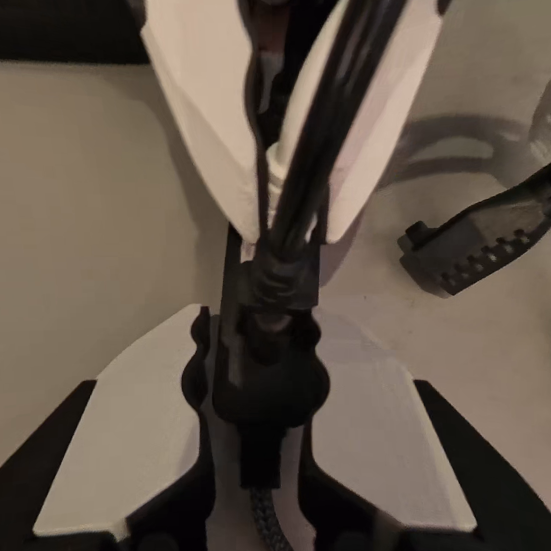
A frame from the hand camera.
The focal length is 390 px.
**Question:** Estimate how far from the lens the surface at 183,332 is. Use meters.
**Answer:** roughly 0.109 meters

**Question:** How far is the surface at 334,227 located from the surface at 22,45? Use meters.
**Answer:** roughly 0.207 meters

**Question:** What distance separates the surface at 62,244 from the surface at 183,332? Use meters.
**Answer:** roughly 0.107 meters

